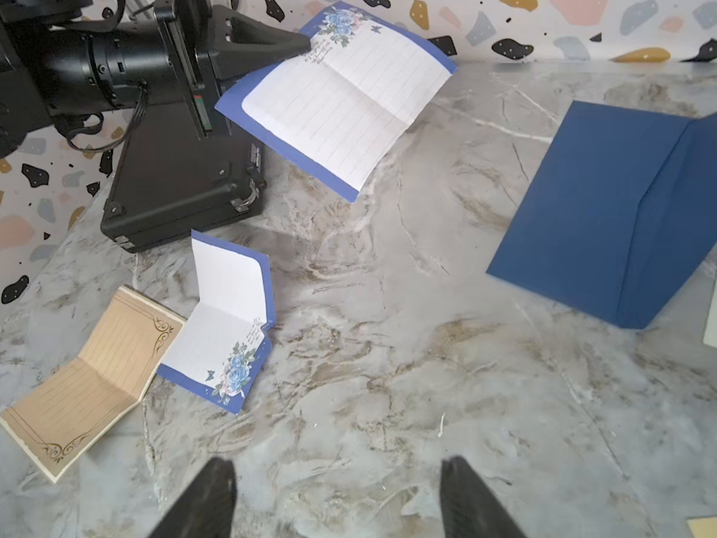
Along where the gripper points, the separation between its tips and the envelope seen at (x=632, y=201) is 28 cm.
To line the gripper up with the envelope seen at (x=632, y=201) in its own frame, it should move 26 cm to the right and 4 cm down.
